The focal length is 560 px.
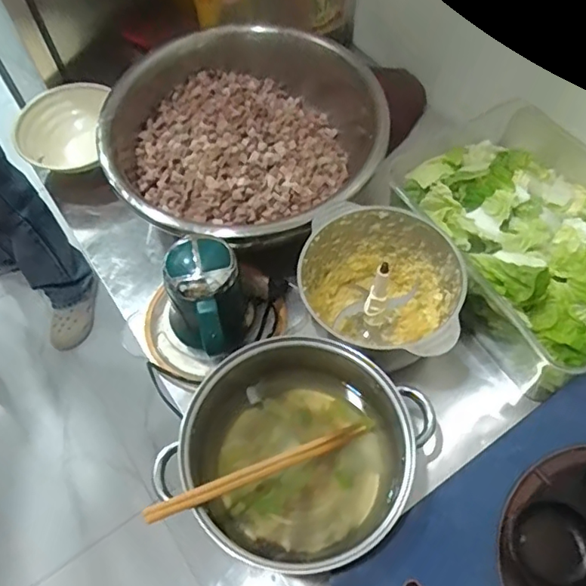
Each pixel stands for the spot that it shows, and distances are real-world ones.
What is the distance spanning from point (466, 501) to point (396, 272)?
0.305 meters

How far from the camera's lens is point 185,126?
82.5 centimetres

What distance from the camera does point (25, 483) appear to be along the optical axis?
5.181 ft

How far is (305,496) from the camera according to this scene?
0.626m

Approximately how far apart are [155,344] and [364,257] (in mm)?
297

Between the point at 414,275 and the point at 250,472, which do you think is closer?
the point at 250,472

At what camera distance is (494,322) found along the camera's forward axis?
2.187 ft

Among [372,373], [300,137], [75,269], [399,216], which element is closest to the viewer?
[372,373]

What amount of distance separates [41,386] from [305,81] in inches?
47.01

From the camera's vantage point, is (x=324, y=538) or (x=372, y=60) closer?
(x=324, y=538)

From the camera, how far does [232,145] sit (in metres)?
0.782

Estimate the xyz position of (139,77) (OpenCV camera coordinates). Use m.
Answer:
(-0.218, -0.306, 0.794)

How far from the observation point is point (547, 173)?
2.474 ft

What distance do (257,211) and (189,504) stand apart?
15.77 inches

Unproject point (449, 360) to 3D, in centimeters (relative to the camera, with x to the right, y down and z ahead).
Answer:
(21.5, 9.3, 76.9)

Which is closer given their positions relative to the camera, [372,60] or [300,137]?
[300,137]

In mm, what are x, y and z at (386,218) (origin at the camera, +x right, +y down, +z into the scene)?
(114, -91, 687)

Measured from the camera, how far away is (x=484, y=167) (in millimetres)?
754

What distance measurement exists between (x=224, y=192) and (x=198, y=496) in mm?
410

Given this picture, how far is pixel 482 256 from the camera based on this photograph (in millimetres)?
660

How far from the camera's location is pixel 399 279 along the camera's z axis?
75.6 centimetres

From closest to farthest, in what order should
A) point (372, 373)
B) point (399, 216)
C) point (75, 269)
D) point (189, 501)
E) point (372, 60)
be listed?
point (189, 501) → point (372, 373) → point (399, 216) → point (372, 60) → point (75, 269)

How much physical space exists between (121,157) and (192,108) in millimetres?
131
